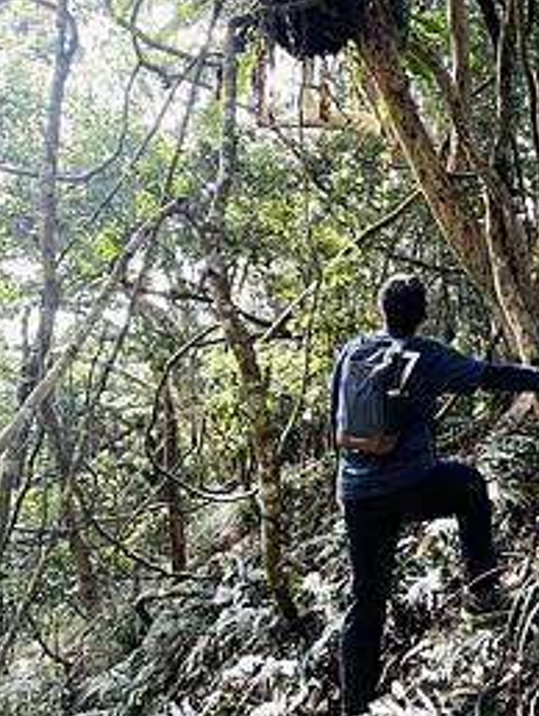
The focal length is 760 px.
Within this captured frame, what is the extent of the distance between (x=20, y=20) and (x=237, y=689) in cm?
480

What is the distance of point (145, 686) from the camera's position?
3598mm

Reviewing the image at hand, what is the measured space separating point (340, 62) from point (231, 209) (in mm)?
1429

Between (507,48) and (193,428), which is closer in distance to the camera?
(507,48)

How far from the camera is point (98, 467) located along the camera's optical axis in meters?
5.69

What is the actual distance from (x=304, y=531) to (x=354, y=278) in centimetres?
130

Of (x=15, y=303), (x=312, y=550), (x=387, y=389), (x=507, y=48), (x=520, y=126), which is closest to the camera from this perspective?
(x=387, y=389)

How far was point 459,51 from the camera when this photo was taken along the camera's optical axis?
2957mm

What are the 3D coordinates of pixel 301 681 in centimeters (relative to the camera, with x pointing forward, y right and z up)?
(281, 13, -102)

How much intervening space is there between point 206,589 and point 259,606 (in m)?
0.61

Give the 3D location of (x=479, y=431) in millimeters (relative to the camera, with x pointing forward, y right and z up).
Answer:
(3661, 999, -321)

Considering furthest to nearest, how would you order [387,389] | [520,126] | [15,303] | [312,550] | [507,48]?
[15,303] > [520,126] > [312,550] > [507,48] > [387,389]

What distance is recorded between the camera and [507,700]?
6.96ft

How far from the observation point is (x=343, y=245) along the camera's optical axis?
4.08 metres

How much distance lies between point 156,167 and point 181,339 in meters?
1.05

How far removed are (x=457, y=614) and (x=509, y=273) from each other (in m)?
1.22

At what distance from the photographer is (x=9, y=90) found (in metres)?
6.27

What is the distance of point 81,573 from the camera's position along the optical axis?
5.23 metres

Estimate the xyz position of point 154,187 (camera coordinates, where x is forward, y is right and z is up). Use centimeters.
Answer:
(411, -61, 94)

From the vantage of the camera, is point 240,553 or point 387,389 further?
point 240,553

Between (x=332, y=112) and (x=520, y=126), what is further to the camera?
(x=520, y=126)

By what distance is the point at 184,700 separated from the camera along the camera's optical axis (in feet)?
10.8

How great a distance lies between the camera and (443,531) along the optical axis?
2976mm
